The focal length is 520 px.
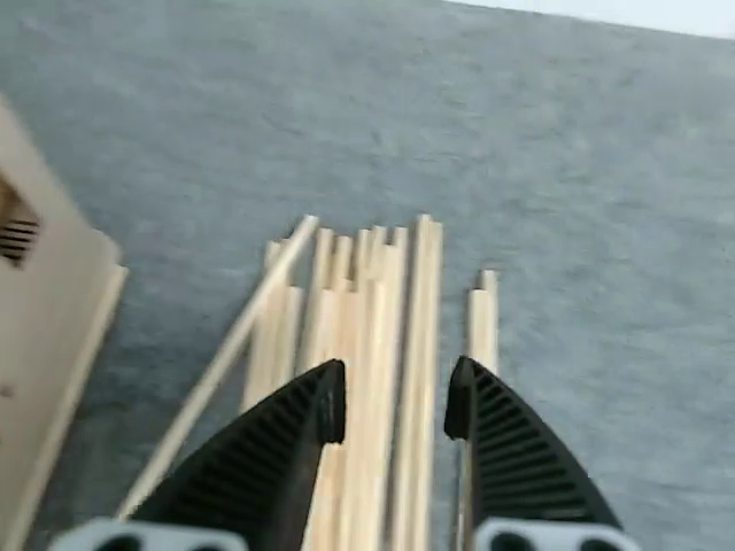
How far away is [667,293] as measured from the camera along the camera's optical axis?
0.268 m

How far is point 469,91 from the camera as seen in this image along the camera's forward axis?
1.024 ft

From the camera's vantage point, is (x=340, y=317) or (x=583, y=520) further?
(x=340, y=317)

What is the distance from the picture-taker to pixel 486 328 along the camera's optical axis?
0.810 ft

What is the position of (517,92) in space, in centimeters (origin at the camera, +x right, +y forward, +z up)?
(8.3, 31.7, 11.2)

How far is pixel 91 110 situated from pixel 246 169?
9.0cm

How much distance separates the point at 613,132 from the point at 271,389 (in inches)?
9.69

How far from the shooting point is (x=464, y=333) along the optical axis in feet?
0.808

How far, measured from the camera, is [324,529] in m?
0.204

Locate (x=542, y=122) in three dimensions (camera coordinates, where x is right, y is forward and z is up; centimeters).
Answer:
(9.5, 30.9, 9.1)

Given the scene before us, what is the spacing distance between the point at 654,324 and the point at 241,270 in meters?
0.205

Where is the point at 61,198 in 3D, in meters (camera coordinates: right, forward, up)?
(-0.120, 0.195, 0.029)

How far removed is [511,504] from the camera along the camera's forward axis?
3.22 inches

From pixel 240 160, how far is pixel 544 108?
0.182 metres

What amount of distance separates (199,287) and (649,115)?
283 mm

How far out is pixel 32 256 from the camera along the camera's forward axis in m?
0.181

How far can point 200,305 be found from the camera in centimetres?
23.8

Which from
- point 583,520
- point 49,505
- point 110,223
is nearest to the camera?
point 583,520

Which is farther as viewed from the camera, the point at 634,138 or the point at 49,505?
the point at 634,138

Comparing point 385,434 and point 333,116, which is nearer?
point 385,434

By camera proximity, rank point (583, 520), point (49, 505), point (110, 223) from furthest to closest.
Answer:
point (110, 223) > point (49, 505) > point (583, 520)

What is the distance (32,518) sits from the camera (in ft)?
0.640

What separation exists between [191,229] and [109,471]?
11.2 cm
